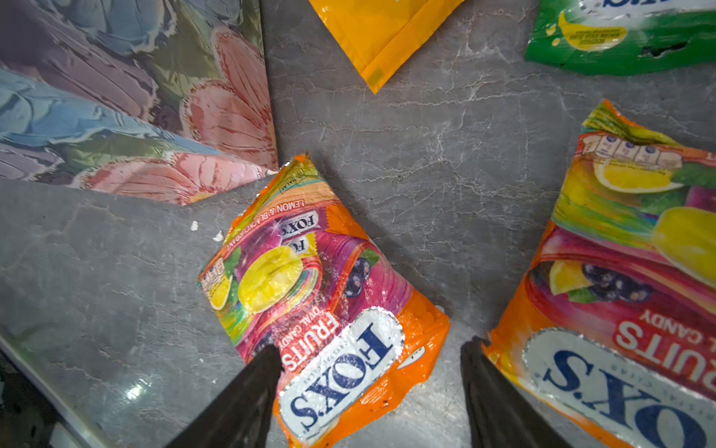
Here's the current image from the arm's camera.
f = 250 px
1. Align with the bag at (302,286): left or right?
Left, I think.
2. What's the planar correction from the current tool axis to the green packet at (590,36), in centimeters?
In the gripper's own frame, pointing the fingers straight at the green packet at (590,36) calls for a shift of 12.7 cm right and 11.0 cm up.
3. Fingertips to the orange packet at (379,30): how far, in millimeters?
I'd put it at 167 mm.
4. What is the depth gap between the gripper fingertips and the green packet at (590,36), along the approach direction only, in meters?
About 0.109 m, forward only.
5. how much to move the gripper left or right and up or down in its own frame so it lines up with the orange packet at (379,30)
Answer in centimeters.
The sideways and vertical offset from the gripper's axis to the orange packet at (379,30) is 0.7 cm right and 11.4 cm up.
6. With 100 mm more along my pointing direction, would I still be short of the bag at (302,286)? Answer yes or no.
No
